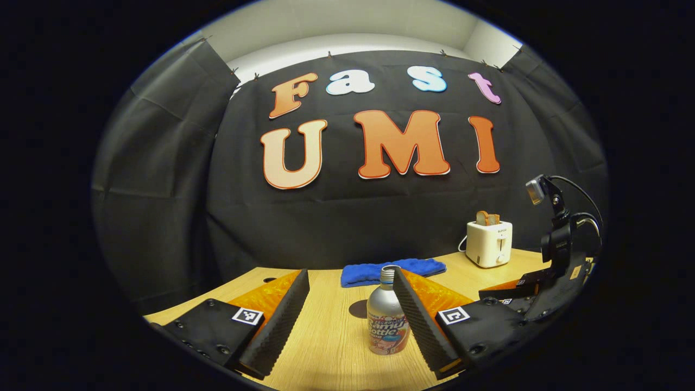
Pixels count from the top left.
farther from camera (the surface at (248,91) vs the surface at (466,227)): surface at (248,91)
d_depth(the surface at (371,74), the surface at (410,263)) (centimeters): 15.3
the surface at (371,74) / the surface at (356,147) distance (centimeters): 54.1
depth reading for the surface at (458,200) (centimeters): 60.3
